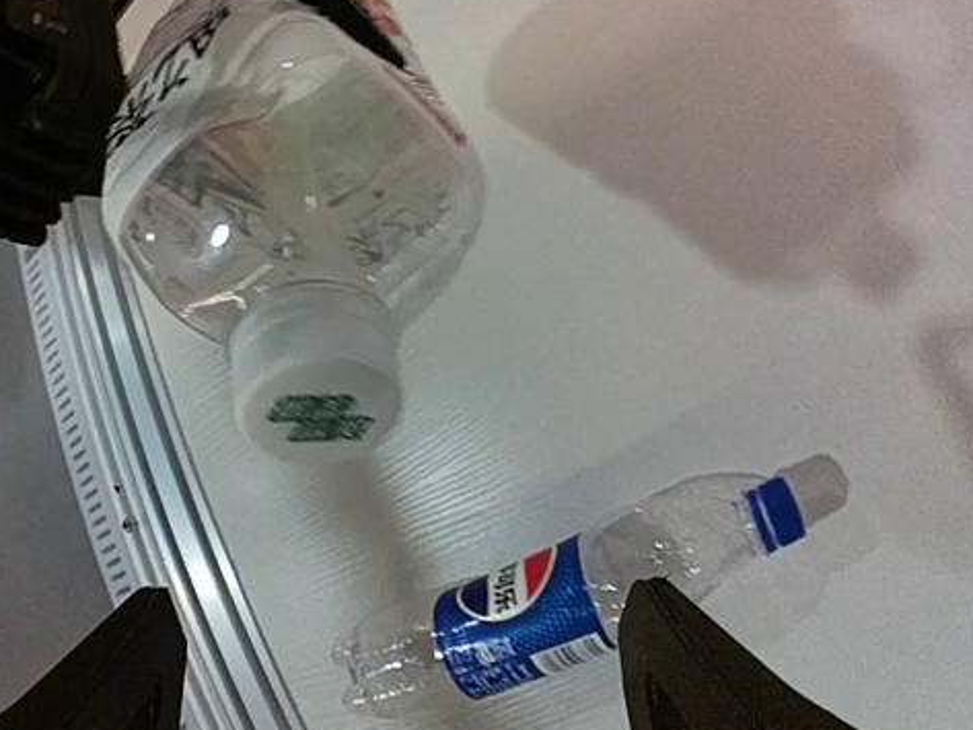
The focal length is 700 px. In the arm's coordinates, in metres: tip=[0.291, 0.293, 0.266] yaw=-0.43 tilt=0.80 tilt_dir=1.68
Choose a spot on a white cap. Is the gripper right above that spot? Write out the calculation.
White cap: at (317, 387)
Going straight down, the gripper lands at: (644, 476)
Gap right in the image ≈ -0.018 m
Gap up in the image ≈ 0.038 m
Image right, in the arm's axes = (cos(yaw), sin(yaw)) = (cos(-0.43), sin(-0.43)) = (0.909, -0.417)
Image up, in the arm's axes = (-sin(yaw), cos(yaw)) = (0.417, 0.909)
Move = gap right · image right + gap up · image up = -0.018 · (0.909, -0.417) + 0.038 · (0.417, 0.909) = (-0.001, 0.042) m
Goal = tip + move = (0.291, 0.293) + (-0.001, 0.042) = (0.290, 0.335) m
Length of the move = √((-0.001)² + 0.042²) = 0.042 m
Lined up (within 0.02 m)? 0.042 ≥ 0.02, so no
